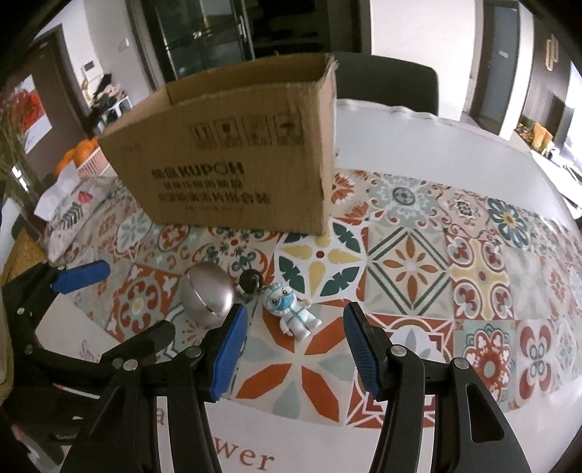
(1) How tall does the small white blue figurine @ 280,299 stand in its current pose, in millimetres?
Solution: 27 millimetres
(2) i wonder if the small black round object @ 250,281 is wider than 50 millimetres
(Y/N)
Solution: N
